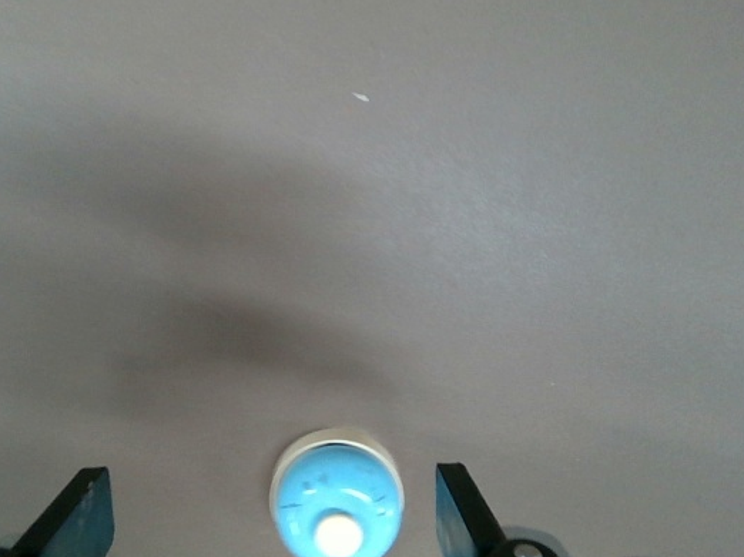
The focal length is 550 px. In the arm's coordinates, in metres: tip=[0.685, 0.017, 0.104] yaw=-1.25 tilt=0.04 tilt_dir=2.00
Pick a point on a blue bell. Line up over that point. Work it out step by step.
Blue bell: pixel (335, 517)
Going straight down, the gripper lands at: (293, 371)
Gap right in the image ≈ 0.020 m
Gap up in the image ≈ -0.054 m
Image right, in the arm's axes = (cos(yaw), sin(yaw)) = (cos(-1.25), sin(-1.25)) = (0.315, -0.949)
Image up, in the arm's axes = (-sin(yaw), cos(yaw)) = (0.949, 0.315)
Move = gap right · image right + gap up · image up = 0.020 · (0.315, -0.949) + (-0.054) · (0.949, 0.315) = (-0.045, -0.036) m
New position = tip + move = (0.685, 0.017) + (-0.045, -0.036) = (0.640, -0.019) m
Distance to move = √((-0.045)² + (-0.036)²) = 0.058 m
Lined up before moving (within 0.02 m)? 0.058 ≥ 0.02, so no
